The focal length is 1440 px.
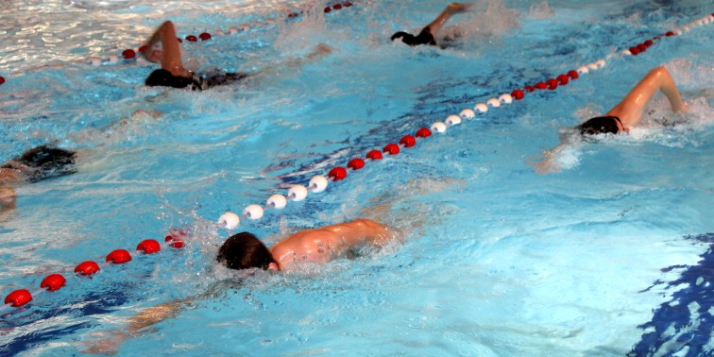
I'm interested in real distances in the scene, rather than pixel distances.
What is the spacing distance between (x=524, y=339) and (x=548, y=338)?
110mm

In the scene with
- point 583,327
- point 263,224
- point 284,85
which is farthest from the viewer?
point 284,85

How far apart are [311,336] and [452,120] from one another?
17.8 feet

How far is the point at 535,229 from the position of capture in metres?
7.86

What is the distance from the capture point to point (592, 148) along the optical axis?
32.1 ft

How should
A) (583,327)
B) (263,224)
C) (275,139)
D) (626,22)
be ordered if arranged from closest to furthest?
(583,327) → (263,224) → (275,139) → (626,22)

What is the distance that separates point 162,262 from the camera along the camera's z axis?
724cm

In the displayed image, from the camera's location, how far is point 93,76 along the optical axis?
13687 mm

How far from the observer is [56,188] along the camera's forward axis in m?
9.34

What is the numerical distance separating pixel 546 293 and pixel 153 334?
1841mm

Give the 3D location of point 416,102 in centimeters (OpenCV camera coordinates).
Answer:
(51, -65, 1237)

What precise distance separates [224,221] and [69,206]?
4.75 feet

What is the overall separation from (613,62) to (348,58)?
2648 mm

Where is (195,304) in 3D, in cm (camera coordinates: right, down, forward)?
(-71, 56, 634)

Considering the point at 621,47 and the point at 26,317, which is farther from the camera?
the point at 621,47

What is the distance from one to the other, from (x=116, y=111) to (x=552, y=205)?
4.58m

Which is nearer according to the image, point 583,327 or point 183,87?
point 583,327

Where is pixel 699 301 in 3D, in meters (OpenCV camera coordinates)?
(1.45, 0.52, 6.10)

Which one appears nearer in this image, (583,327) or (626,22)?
(583,327)

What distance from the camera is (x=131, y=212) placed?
858 centimetres

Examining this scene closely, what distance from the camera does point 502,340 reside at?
18.9ft

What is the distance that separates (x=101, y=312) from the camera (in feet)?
20.9

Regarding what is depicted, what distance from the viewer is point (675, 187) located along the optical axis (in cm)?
872
